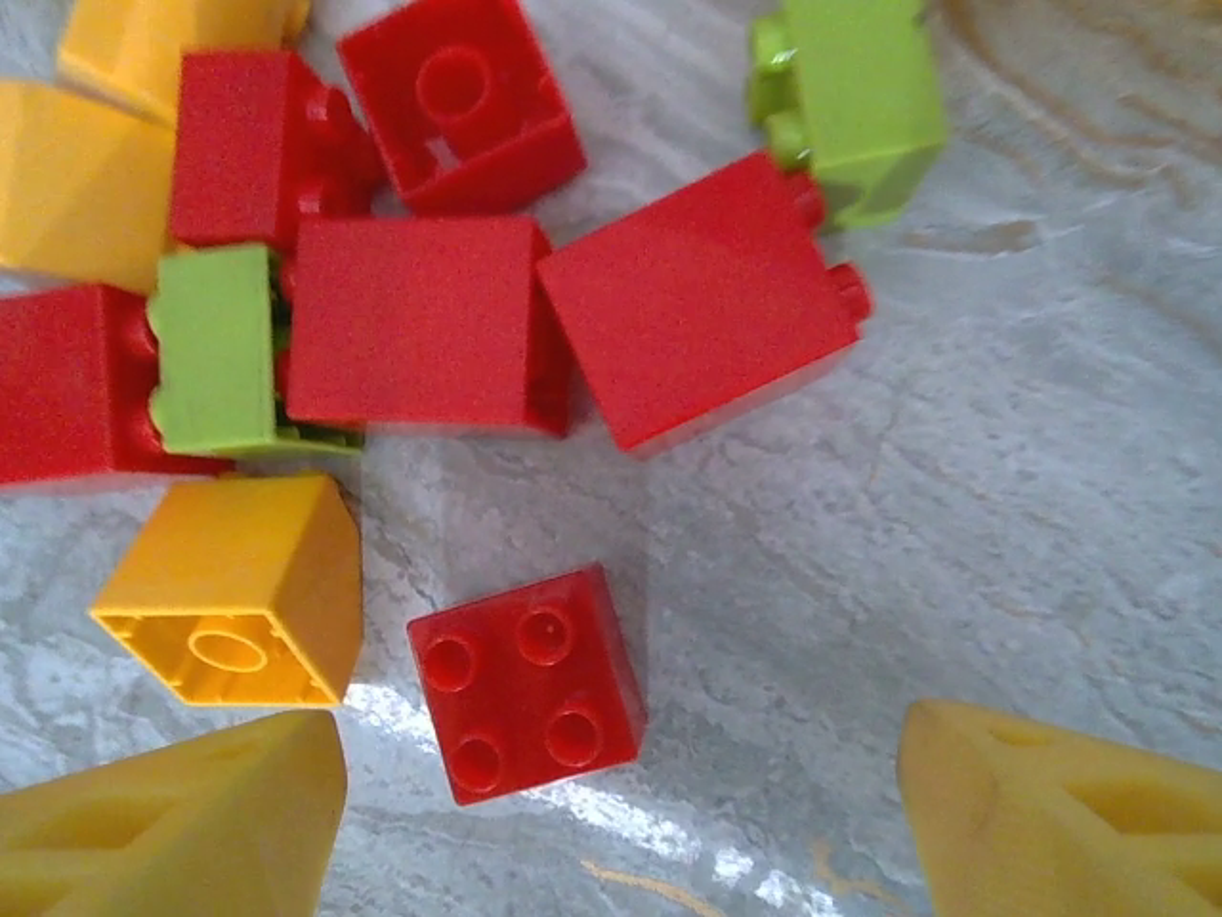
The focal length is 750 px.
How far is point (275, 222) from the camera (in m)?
0.12
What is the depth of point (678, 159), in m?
0.14
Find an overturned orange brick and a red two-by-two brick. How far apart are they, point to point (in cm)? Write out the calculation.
Overturned orange brick: at (230, 593), depth ≈ 11.6 cm
Red two-by-two brick: at (526, 682), depth ≈ 11.9 cm
Gap in the image plane ≈ 4.8 cm
Depth gap = 11.9 - 11.6 = 0.3 cm
Total distance = sqrt(gap in the image plane^2 + depth gap^2) = sqrt(4.8^2 + 0.3^2) = 4.8 cm
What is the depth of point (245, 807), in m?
0.07
